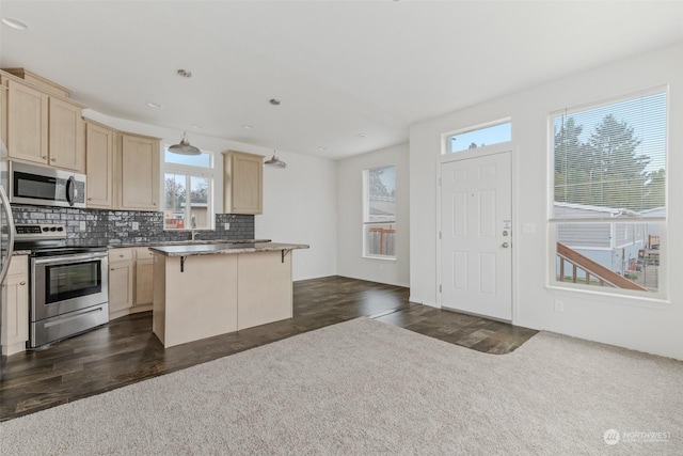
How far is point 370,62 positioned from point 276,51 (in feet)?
3.00

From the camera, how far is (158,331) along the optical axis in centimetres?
327

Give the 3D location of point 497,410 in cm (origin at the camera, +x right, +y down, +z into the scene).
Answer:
(99, 116, 196)

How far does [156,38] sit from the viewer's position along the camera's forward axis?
2.70 metres

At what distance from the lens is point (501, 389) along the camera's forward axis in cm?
222

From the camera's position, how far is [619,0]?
2.23 metres

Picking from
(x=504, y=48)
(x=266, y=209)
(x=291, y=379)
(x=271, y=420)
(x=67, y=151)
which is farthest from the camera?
(x=266, y=209)

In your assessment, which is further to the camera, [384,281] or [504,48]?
[384,281]

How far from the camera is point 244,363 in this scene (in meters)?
2.64

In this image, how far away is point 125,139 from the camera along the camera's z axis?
14.2 ft

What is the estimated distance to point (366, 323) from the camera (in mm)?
3768

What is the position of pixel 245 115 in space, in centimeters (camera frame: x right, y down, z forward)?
(-141, -165, 455)

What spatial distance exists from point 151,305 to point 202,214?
1.74m

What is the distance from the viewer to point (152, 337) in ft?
10.8

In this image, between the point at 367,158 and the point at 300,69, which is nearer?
the point at 300,69

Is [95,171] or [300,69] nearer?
[300,69]

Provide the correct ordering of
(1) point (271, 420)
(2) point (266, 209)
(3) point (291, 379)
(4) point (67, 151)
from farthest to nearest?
(2) point (266, 209) > (4) point (67, 151) > (3) point (291, 379) > (1) point (271, 420)

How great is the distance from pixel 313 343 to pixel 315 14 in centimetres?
290

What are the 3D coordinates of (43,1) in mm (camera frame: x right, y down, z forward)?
(-2172, -1647, 2248)

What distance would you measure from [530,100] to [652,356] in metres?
2.83

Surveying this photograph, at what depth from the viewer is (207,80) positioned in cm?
346

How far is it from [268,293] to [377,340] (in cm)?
148

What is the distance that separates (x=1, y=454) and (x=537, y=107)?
16.8 feet
